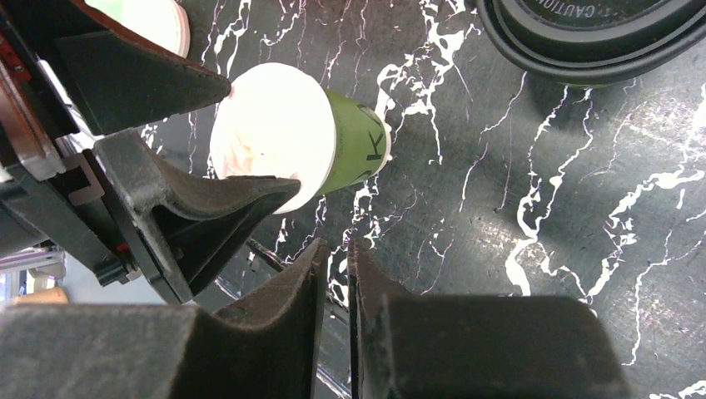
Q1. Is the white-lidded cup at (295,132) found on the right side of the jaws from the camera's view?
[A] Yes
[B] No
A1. B

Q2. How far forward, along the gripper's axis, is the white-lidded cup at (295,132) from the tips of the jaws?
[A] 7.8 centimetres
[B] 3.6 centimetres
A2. A

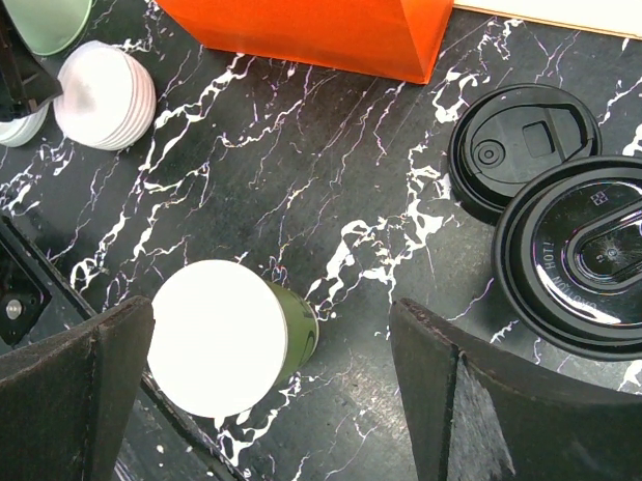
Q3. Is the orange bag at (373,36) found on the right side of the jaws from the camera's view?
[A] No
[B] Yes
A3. B

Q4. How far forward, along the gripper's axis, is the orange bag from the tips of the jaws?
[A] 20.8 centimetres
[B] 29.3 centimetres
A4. A

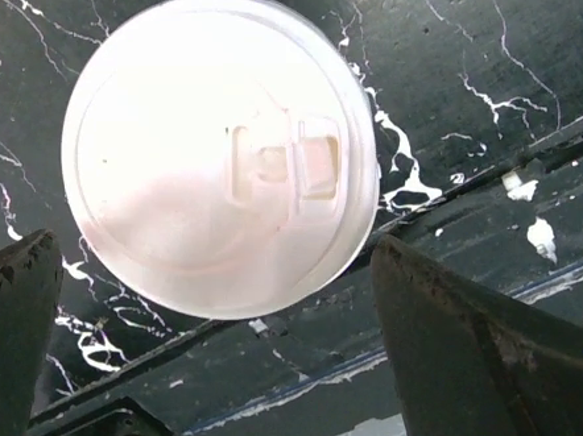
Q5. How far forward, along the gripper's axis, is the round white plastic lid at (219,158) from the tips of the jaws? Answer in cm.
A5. 1.5 centimetres

